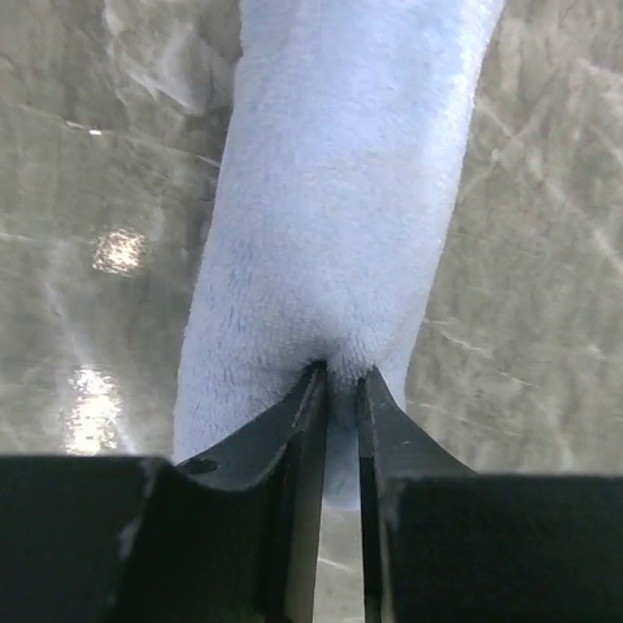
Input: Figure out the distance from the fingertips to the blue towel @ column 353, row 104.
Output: That's about 7.4 cm.
